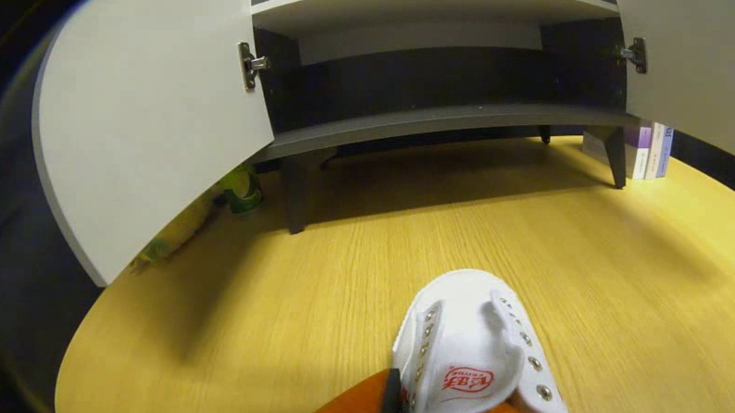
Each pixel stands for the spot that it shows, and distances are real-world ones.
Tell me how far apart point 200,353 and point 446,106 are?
0.44m

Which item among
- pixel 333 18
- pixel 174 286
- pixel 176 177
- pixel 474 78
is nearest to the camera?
pixel 176 177

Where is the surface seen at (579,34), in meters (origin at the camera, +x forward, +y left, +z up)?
(0.301, -0.312, 0.329)

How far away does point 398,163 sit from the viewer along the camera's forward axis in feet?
1.78

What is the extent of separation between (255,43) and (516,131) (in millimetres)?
546

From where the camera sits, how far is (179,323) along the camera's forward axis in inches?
10.19

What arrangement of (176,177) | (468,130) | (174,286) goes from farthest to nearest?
1. (468,130)
2. (174,286)
3. (176,177)

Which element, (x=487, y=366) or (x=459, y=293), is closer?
(x=487, y=366)

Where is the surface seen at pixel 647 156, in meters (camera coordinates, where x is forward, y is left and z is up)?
(0.305, -0.433, 0.109)

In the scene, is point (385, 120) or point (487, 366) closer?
point (487, 366)

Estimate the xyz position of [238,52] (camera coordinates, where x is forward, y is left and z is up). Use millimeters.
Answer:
(236, 134, 174)

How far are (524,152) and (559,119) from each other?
0.795 feet

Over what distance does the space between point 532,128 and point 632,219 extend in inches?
15.36

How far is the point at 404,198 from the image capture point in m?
0.41

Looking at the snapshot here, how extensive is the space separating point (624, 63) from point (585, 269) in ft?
1.02

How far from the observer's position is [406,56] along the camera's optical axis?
0.50 metres

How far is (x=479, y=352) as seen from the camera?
0.12 meters

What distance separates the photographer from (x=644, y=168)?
1.043 feet

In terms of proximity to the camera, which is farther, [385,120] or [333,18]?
[333,18]

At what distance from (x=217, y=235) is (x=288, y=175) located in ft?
0.60

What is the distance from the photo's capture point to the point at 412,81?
51.9cm

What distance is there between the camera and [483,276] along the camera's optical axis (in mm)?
185

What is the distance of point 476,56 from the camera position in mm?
487
